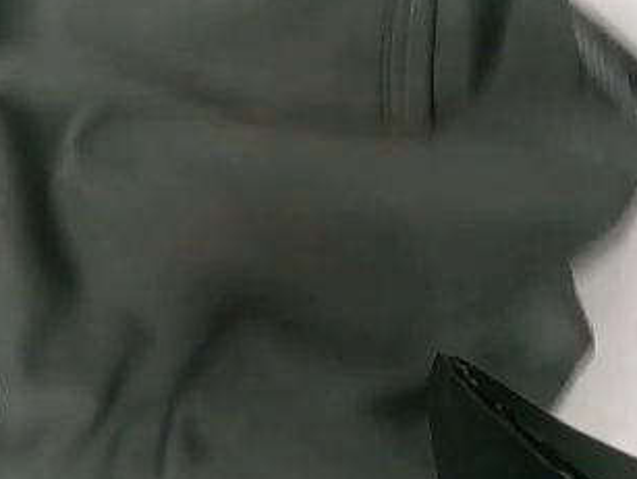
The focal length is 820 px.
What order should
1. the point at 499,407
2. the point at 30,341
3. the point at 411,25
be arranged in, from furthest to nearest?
the point at 30,341 > the point at 411,25 > the point at 499,407

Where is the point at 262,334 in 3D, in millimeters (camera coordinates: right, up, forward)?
(-16, -28, 233)

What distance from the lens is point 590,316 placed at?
23.3 cm

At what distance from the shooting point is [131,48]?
20.2 cm

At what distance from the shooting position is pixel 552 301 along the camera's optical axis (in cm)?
22.9

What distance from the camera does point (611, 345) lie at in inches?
9.31

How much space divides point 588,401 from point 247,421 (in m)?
0.101

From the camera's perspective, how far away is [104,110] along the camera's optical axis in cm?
20.2

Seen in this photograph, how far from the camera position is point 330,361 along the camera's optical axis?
23.7cm

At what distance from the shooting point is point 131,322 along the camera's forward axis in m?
0.229

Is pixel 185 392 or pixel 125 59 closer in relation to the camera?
pixel 125 59

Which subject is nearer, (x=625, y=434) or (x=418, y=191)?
(x=418, y=191)

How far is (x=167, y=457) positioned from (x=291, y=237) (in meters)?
0.084

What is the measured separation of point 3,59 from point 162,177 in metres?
0.051

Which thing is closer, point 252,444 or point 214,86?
point 214,86

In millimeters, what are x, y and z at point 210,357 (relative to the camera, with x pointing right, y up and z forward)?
(-32, -35, 235)

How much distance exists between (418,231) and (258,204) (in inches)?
1.67

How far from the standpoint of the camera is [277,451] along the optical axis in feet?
0.806

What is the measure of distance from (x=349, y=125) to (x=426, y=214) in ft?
0.099

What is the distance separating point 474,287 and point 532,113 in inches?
1.92

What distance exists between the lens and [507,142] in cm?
20.8

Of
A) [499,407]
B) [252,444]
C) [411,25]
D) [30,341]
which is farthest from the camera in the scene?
[252,444]

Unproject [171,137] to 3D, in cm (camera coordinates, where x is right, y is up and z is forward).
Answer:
(-3.7, 2.5, 20.3)
